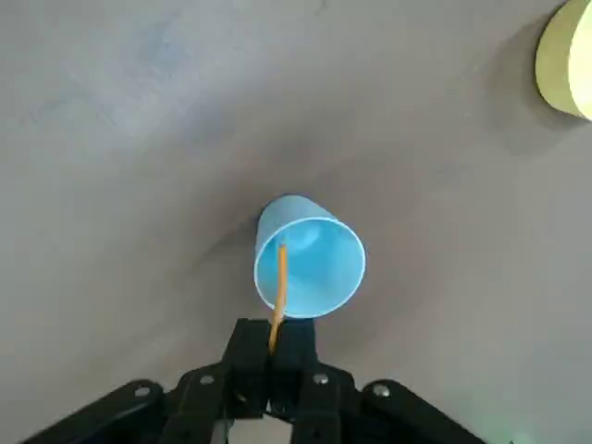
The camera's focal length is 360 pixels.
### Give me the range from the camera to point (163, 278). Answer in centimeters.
30.2 centimeters

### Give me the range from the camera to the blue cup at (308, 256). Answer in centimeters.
30.9 centimeters

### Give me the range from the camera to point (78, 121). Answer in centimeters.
25.1 centimeters

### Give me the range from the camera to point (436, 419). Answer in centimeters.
9.0 centimeters

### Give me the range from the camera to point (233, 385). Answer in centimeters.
11.0 centimeters

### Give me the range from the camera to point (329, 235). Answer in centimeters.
29.6 centimeters

